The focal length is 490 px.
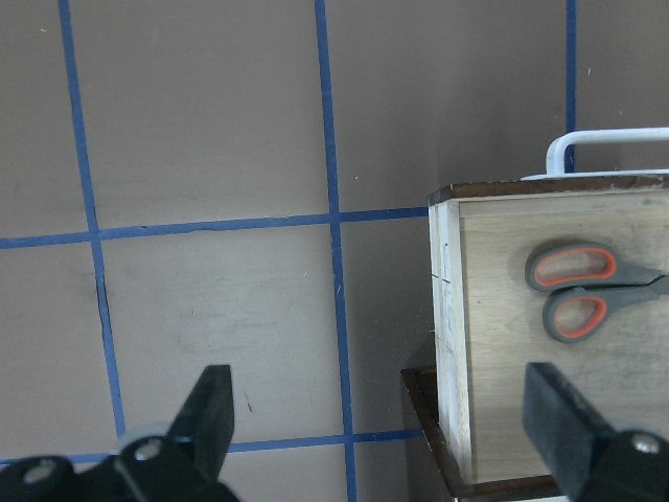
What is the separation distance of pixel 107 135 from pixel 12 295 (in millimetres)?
189

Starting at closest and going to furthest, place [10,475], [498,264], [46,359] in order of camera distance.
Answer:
[10,475], [498,264], [46,359]

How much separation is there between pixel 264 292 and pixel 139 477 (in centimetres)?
40.9

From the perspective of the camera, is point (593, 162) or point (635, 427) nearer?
point (635, 427)

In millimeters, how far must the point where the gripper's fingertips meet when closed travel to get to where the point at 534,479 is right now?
216

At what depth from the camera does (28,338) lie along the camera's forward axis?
496mm

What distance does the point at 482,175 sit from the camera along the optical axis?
0.488 meters

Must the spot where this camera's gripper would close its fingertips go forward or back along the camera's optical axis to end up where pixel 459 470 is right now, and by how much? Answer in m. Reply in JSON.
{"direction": "forward", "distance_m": 0.179}

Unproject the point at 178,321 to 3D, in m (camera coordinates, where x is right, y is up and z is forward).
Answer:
(-0.168, -0.073, 0.498)

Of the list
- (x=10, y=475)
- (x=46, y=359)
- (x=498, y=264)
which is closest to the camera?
(x=10, y=475)

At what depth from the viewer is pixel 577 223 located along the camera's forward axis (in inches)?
15.20

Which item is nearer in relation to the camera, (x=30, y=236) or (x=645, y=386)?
(x=645, y=386)

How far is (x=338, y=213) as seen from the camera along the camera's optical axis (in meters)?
0.489

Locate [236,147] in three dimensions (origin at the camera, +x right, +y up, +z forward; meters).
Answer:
(-0.103, 0.099, 0.477)

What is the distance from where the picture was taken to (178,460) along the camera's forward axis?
96mm

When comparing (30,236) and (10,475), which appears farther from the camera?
(30,236)

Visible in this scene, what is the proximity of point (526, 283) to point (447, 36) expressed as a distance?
0.251m

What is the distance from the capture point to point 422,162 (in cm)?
48.5

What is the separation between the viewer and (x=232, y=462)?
521 mm

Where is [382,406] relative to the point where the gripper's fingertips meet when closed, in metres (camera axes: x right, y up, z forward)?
(0.030, -0.127, 0.359)

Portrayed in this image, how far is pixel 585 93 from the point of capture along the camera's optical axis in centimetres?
48.1

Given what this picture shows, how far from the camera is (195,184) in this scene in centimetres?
48.0

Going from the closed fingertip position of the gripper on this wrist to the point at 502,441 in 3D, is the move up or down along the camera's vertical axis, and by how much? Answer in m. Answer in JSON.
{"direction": "down", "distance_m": 0.114}

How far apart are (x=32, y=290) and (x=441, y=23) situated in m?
0.481

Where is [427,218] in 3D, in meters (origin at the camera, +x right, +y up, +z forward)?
(0.085, 0.032, 0.492)

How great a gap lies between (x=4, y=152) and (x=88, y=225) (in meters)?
0.104

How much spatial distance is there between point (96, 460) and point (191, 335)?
173 millimetres
